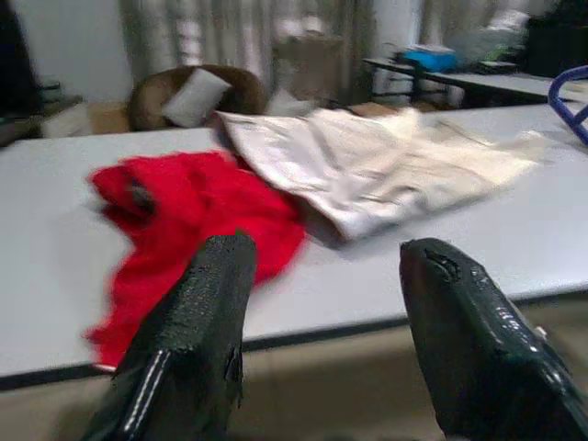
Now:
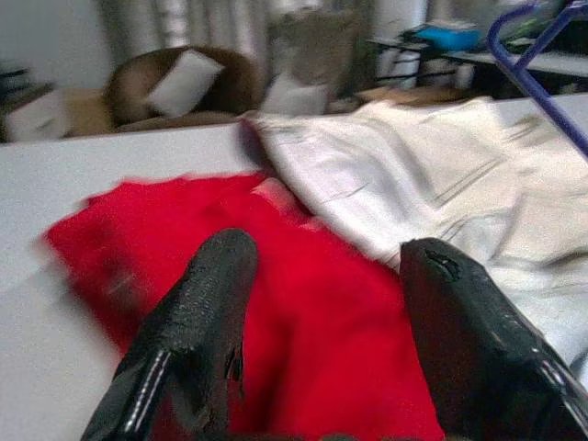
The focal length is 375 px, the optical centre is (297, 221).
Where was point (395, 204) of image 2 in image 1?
[306, 167]
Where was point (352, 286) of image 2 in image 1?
[252, 195]
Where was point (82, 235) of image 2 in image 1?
[111, 172]
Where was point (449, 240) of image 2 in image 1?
[329, 184]
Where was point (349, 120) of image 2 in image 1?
[288, 117]
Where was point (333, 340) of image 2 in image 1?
[233, 213]
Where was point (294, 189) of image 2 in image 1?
[241, 157]
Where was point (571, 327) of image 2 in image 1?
[365, 216]
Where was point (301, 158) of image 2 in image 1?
[249, 139]
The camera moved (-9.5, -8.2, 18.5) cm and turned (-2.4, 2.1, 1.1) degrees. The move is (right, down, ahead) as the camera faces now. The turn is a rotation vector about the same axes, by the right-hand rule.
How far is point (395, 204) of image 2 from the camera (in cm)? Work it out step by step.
In image 1: (306, 167)
Lens distortion: small
Corrected for the turn = (306, 167) rotated by (2.4, -2.1, -1.1) degrees = (291, 151)
Shift in x = 291 - 395 = -104 px
Pixels from centre = 291 - 297 = -6 px
Depth = (focal length · move right - pixels from centre · move ahead) / shift = (375 · (-9.5) - (-6) · 18.5) / (-104) = (-3562.5 - (-111)) / (-104) = -3451.5 / (-104) = 33.2 cm
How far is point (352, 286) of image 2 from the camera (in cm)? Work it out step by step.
In image 1: (252, 195)
Lens distortion: small
Corrected for the turn = (252, 195) rotated by (2.4, -2.1, -1.1) degrees = (237, 180)
Shift in x = 237 - 352 = -115 px
Pixels from centre = 237 - 297 = -60 px
Depth = (focal length · move right - pixels from centre · move ahead) / shift = (375 · (-9.5) - (-60) · 18.5) / (-115) = (-3562.5 - (-1110)) / (-115) = -2452.5 / (-115) = 21.3 cm
